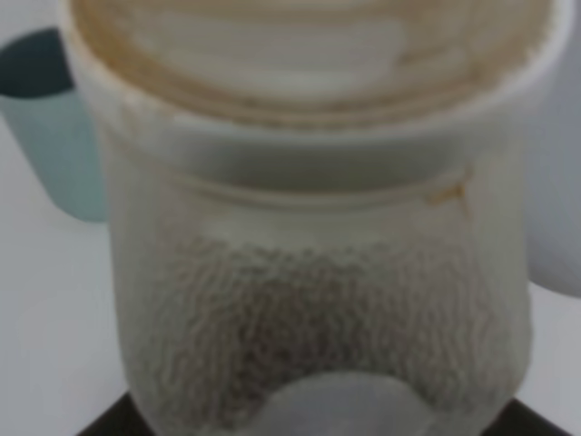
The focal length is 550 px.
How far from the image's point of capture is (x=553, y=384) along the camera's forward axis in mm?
264

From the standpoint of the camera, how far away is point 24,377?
0.293 metres

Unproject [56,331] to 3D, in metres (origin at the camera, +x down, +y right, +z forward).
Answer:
(0.062, -0.131, 0.312)

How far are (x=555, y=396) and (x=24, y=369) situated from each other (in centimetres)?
27.0

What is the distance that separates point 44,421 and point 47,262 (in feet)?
0.358

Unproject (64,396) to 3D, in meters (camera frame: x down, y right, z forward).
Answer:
(0.090, -0.115, 0.284)

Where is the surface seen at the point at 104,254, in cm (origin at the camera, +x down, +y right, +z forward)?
(2.1, -11.7, 35.1)

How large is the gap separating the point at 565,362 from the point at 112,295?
248 mm

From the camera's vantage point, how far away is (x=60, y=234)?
36.5 centimetres

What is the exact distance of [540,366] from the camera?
0.271m

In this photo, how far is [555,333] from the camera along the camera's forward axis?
282 mm

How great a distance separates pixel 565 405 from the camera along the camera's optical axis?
0.258 m

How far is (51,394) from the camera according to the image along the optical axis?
28.6 cm

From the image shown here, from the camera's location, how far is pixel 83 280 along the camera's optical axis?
1.105 ft

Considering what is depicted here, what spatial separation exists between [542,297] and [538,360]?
4.0cm

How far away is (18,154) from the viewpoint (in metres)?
0.427
